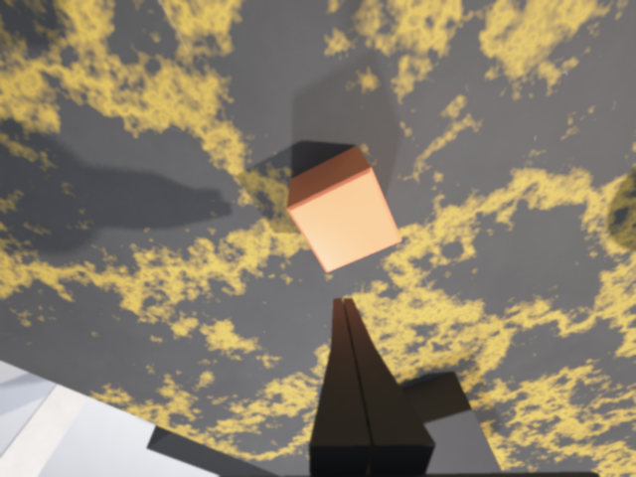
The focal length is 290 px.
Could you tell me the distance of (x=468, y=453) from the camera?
0.891ft

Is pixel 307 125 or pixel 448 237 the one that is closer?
pixel 307 125

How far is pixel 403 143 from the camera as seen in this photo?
0.518 feet

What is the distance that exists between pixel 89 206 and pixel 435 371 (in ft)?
0.947

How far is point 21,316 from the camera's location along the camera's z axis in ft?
0.694

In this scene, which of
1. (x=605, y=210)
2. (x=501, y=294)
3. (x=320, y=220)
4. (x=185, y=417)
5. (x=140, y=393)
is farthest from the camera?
(x=185, y=417)

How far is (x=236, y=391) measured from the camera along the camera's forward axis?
267mm

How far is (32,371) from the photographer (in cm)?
24.3

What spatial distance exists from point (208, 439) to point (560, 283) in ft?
1.166

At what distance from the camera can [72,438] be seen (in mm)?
1792

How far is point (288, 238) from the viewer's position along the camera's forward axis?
18.6 cm

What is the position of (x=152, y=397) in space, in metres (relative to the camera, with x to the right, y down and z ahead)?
(-0.151, 0.145, 0.268)

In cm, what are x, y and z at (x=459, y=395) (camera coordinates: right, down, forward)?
(11.8, 13.1, 24.6)

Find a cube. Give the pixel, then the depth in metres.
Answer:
(341, 210), 0.132 metres

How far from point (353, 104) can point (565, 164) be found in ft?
0.418

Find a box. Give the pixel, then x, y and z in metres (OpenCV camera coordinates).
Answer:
(451,427), at (0.112, 0.159, 0.246)

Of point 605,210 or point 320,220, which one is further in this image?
point 605,210

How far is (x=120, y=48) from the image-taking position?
0.432ft

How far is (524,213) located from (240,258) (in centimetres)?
18.1
